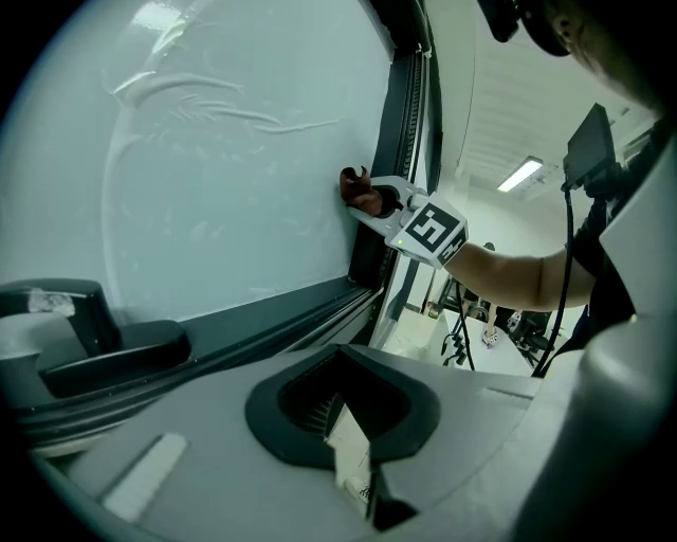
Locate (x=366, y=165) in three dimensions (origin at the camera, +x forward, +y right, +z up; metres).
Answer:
(0.313, 0.063, 0.228)

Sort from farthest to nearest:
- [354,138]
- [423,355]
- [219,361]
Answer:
[423,355] → [354,138] → [219,361]

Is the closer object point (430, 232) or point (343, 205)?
point (430, 232)

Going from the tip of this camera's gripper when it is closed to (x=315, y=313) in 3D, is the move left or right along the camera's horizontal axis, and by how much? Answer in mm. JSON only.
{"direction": "left", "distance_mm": 36}

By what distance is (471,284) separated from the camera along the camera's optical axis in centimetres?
23.4

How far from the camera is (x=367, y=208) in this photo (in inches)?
9.75

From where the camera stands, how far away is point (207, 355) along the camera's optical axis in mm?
92

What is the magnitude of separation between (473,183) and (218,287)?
386.6 centimetres

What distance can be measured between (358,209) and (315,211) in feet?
0.267

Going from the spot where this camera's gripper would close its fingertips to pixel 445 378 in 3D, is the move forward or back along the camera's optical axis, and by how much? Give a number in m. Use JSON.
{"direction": "back", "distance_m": 0.052}

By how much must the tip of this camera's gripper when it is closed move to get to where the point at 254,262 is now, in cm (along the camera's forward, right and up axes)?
(6.1, -10.3, 6.2)

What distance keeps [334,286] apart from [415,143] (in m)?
0.372

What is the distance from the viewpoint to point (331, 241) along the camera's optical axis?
11.55 inches

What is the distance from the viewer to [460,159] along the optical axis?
181.7 cm

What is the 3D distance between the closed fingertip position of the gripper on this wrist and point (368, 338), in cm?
37.5

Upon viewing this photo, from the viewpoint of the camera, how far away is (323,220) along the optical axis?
25.3 cm

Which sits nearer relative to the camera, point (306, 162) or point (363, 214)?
point (306, 162)

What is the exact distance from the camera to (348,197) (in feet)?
0.822

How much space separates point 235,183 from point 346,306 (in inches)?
8.45

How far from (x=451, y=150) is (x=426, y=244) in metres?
2.809

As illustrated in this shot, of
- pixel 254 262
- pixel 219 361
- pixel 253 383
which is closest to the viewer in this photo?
pixel 253 383

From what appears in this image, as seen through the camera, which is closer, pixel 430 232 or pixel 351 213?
pixel 430 232

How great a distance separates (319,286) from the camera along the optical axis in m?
0.286

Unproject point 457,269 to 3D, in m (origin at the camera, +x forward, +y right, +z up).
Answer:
(0.242, 0.210, 0.000)

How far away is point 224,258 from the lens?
139 millimetres

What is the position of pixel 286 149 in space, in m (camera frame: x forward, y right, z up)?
(0.154, -0.059, 0.138)

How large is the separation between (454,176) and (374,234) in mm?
3264
